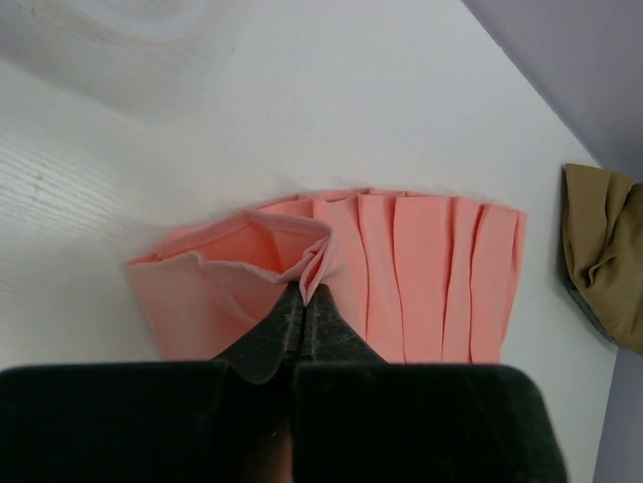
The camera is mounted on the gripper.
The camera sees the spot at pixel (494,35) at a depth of 52.1 centimetres.
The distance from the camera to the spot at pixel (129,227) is 28.5 centimetres.
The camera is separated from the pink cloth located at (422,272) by 44.0 centimetres.
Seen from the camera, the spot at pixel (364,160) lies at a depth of 40.0 centimetres.
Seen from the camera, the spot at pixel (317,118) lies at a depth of 37.0 centimetres.
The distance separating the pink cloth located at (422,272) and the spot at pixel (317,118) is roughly 20.1 centimetres.
